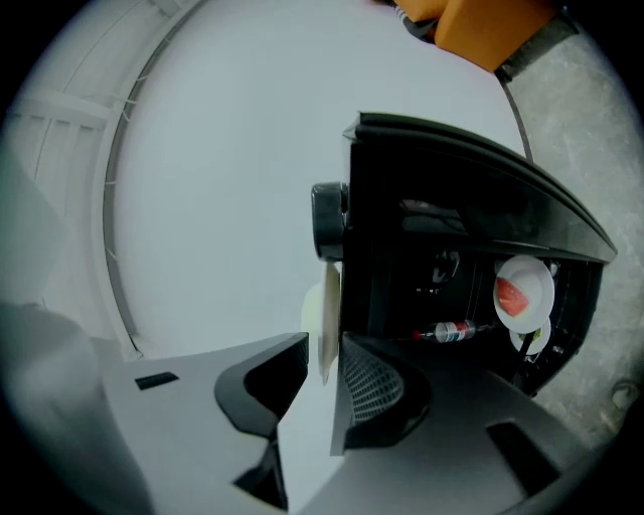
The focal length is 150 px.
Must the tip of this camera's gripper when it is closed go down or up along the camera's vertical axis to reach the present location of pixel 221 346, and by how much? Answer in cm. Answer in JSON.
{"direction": "down", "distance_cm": 35.0}

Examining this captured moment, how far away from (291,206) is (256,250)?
18.0cm

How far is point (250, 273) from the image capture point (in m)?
0.481

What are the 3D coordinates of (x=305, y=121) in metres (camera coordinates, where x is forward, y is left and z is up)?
(0.377, 0.054, 0.425)

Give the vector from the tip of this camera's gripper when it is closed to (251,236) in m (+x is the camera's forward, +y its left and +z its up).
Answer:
(0.353, 0.223, 0.121)

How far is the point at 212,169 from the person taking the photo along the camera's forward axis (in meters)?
0.430

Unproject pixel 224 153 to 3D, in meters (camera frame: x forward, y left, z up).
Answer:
(0.416, 0.343, 0.367)

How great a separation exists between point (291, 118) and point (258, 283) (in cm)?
55.2

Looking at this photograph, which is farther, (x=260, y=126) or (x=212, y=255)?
(x=212, y=255)

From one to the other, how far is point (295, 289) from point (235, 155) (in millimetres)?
494

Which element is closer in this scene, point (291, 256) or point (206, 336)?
point (291, 256)

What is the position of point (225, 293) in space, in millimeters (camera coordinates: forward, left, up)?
(507, 363, -132)

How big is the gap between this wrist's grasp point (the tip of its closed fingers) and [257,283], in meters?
0.436

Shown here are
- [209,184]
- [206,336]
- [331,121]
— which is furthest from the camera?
[206,336]

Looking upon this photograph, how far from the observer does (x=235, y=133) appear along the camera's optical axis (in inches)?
15.72

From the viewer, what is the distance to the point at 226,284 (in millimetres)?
499

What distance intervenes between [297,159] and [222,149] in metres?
0.293

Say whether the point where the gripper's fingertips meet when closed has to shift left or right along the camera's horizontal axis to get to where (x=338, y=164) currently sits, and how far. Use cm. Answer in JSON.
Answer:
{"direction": "right", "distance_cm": 5.2}

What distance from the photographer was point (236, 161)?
41.9 cm

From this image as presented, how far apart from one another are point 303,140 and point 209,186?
0.363m

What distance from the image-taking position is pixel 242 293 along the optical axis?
49.8 centimetres

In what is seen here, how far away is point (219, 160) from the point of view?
422 millimetres

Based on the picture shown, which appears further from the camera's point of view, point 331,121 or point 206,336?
point 206,336

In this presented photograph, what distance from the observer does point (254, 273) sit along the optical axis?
1.574 feet

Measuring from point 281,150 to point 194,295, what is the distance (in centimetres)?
66.0

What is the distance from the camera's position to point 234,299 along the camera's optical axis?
0.506 metres

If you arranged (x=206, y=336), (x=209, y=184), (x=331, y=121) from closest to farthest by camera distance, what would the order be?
(x=331, y=121), (x=209, y=184), (x=206, y=336)
